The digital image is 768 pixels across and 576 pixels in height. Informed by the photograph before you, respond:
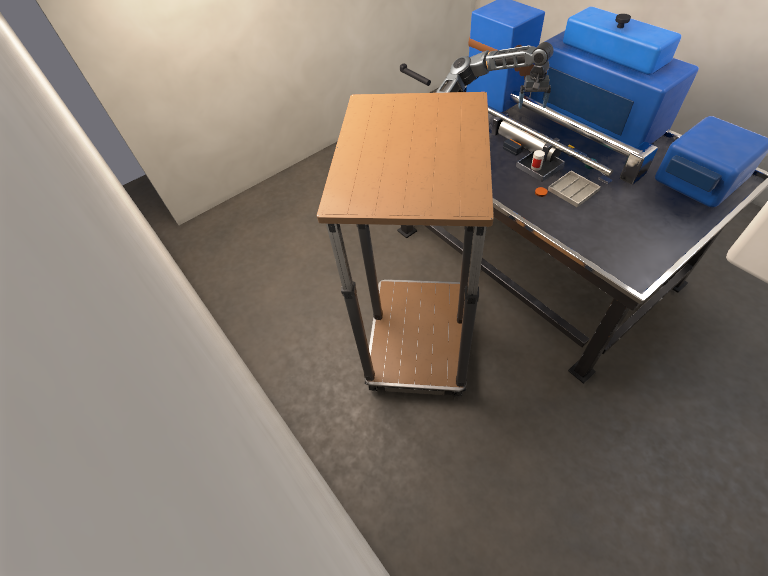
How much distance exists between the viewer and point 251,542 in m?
0.12

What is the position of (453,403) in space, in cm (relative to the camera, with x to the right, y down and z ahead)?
(39.7, 66.0, 254.4)

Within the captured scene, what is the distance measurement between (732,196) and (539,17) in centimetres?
132.4

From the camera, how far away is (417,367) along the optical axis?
2.54 metres

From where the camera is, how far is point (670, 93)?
2.18 m

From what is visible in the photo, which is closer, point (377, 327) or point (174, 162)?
point (377, 327)

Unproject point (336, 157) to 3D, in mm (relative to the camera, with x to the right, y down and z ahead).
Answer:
(-178, -490, 1671)

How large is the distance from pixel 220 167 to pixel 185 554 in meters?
3.86

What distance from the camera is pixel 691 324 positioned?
8.917 feet

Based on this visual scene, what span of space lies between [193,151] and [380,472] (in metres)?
2.65

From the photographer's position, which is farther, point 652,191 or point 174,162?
point 174,162

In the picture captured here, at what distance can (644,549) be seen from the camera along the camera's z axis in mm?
2048

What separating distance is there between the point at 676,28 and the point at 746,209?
137.6 cm

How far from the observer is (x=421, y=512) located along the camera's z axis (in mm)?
2219

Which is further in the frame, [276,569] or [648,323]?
[648,323]

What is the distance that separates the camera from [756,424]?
2.34m

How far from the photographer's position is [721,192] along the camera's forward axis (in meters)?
2.05

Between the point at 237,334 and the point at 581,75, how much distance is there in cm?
256.8

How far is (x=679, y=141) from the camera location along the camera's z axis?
2.10 metres

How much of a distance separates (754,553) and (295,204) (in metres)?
3.49

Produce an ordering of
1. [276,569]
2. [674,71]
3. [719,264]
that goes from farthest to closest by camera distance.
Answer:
[719,264] > [674,71] > [276,569]

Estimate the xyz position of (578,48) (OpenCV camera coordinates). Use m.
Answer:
(1.051, -1.295, 2.406)

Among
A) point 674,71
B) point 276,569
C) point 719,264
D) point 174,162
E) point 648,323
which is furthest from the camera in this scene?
point 174,162
